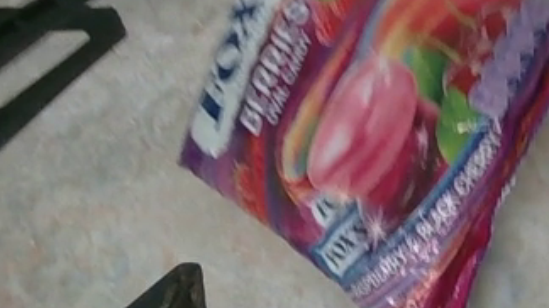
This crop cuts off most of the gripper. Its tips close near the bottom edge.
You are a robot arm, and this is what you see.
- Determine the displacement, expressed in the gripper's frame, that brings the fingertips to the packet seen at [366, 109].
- 0.5 centimetres left, 3.9 centimetres down and 12.0 centimetres forward
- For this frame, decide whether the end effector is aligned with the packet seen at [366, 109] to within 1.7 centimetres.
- nope
